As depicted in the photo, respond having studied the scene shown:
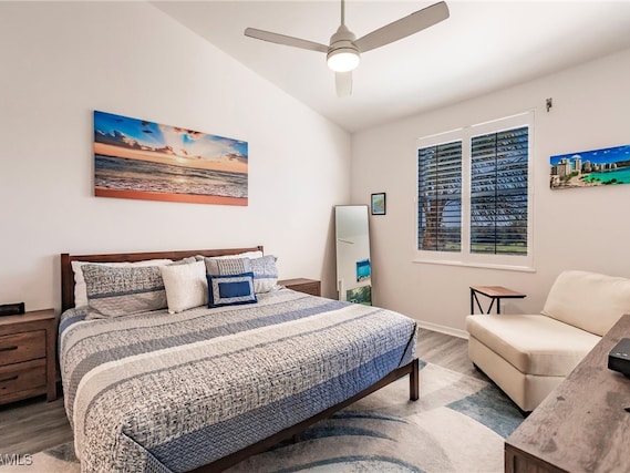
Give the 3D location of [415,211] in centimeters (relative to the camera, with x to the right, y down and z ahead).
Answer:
(130, -33, 437)

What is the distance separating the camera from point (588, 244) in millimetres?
3042

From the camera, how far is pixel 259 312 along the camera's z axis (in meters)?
2.54

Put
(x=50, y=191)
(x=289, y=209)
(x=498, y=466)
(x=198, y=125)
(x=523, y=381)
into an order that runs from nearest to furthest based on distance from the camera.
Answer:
1. (x=498, y=466)
2. (x=523, y=381)
3. (x=50, y=191)
4. (x=198, y=125)
5. (x=289, y=209)

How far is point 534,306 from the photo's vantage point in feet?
11.1

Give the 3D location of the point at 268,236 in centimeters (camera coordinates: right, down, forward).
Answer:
(-58, 0, 415)

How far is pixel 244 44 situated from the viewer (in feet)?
11.3

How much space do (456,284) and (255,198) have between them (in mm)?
2586

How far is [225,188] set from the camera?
3.71 metres

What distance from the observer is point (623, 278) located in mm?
2745

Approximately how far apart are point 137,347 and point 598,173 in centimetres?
377

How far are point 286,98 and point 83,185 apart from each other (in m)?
2.53

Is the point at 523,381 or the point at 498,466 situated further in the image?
the point at 523,381

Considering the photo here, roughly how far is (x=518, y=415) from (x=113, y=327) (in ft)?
9.05

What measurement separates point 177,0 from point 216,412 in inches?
134

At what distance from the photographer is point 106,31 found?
9.55 feet

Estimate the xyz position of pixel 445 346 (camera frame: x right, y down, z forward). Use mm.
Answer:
(1407, 1181, 3637)

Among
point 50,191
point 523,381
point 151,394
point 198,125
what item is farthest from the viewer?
point 198,125

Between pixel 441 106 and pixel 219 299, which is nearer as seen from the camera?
pixel 219 299

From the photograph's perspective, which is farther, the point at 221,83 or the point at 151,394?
the point at 221,83

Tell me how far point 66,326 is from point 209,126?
2.30 metres

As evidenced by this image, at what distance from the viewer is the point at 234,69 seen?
12.3ft

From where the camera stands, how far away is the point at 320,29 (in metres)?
2.96
